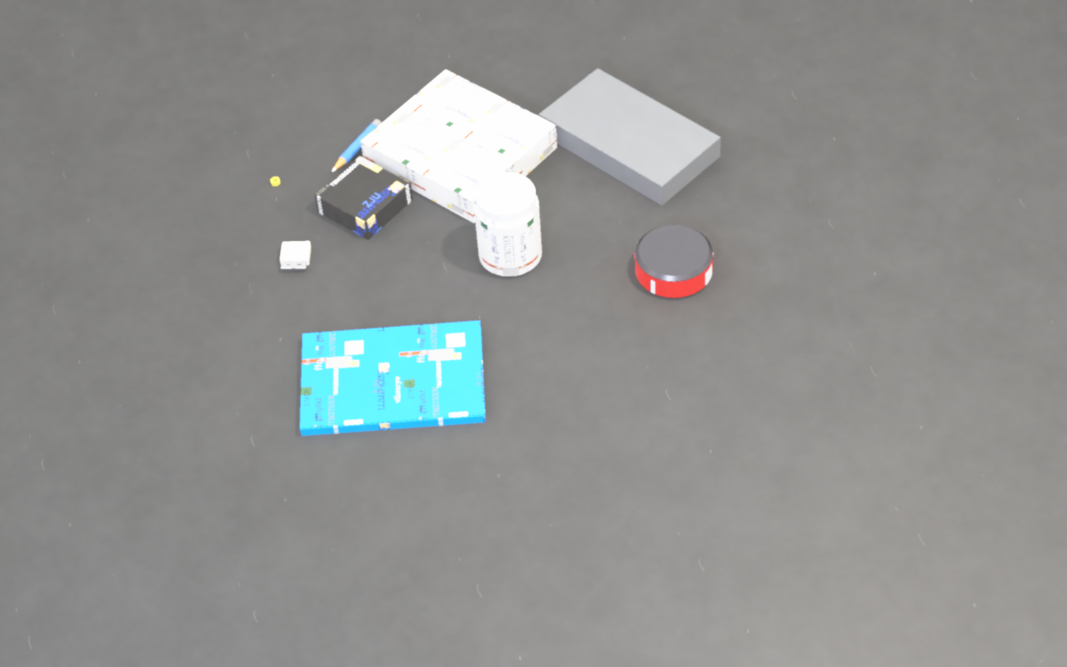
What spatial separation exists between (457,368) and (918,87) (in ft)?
2.26

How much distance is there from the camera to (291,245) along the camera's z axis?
7.359 feet

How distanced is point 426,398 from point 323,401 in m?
0.11

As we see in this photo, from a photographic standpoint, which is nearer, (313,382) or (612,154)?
(313,382)

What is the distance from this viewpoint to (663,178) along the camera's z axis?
2.25 metres

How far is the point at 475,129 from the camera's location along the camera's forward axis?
2316 mm

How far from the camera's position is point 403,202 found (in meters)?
2.28

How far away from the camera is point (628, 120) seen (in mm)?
2321

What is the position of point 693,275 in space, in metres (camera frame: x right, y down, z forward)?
(0.173, -0.063, 2.154)

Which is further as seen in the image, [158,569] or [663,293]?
[663,293]

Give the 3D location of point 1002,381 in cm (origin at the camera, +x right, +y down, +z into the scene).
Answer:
(48.9, 5.0, 207.8)

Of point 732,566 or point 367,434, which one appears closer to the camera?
point 732,566

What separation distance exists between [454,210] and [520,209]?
6.28 inches

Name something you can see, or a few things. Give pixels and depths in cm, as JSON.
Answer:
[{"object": "box", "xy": [458, 141], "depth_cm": 230.5}, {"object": "plug", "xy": [295, 256], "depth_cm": 223.1}]

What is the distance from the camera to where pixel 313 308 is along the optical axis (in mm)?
2193

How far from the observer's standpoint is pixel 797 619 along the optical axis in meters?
1.90

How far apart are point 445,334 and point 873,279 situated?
471 millimetres

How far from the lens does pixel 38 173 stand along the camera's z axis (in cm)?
235.7
